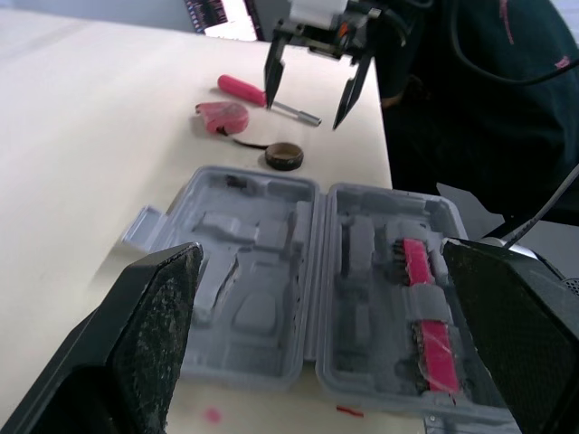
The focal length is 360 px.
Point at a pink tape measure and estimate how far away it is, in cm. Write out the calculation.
Location: (218, 118)
Edges: (203, 118), (249, 118)
Size in the image = 249 - 203 = 46 px
Real size ≈ 5.5 cm
Distance = focal length · real size / size in the image = 360 · 5.5 / 46 = 43.0 cm
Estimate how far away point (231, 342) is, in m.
0.217
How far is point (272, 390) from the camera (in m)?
0.196
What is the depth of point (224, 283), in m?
0.249
